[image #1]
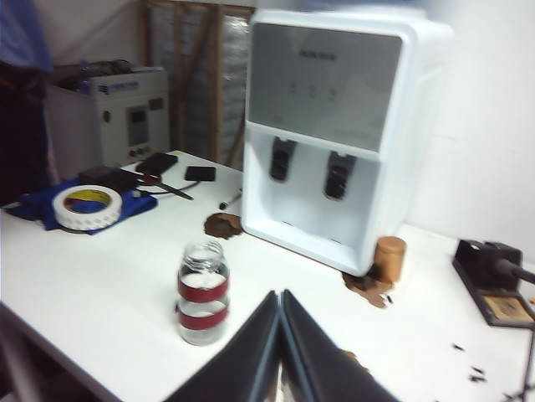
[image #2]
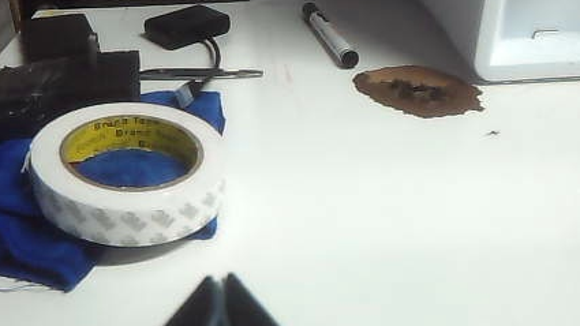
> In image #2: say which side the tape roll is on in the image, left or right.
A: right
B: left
B
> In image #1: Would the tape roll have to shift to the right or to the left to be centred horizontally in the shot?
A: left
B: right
B
